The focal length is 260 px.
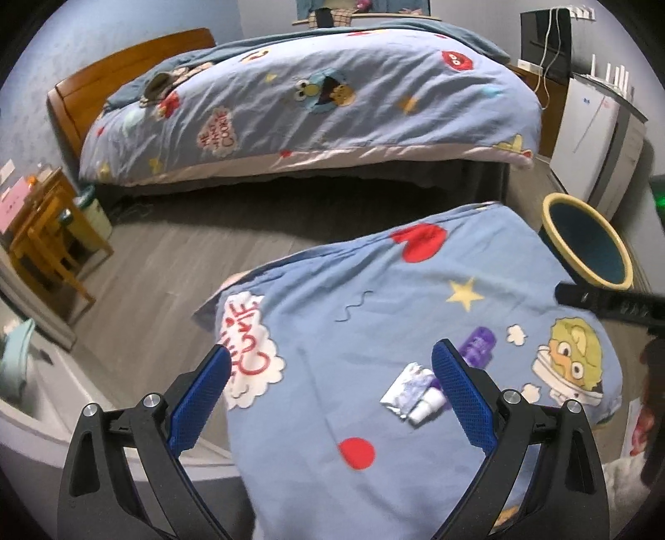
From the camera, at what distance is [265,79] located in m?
0.502

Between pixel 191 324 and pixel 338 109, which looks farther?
pixel 191 324

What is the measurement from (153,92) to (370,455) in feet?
3.832

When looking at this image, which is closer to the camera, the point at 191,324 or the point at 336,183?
the point at 191,324

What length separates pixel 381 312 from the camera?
303mm

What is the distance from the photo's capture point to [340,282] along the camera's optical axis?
1.075 feet

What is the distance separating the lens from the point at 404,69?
0.404 meters

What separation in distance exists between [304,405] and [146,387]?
21.34 inches

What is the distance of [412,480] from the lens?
0.178 meters

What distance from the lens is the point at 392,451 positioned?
20.1 centimetres

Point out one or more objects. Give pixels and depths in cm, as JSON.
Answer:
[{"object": "foil wrapper", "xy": [405, 391], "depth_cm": 23.4}]

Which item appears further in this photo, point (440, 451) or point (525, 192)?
point (525, 192)

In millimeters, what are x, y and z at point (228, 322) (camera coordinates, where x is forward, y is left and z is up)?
(309, 135, -62)

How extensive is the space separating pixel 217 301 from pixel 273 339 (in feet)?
0.400

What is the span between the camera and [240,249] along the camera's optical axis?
2.417ft

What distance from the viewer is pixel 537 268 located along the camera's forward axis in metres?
0.306

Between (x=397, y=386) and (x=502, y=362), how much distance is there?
0.134m

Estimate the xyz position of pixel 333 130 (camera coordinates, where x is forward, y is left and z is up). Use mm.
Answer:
(527, -1, 333)
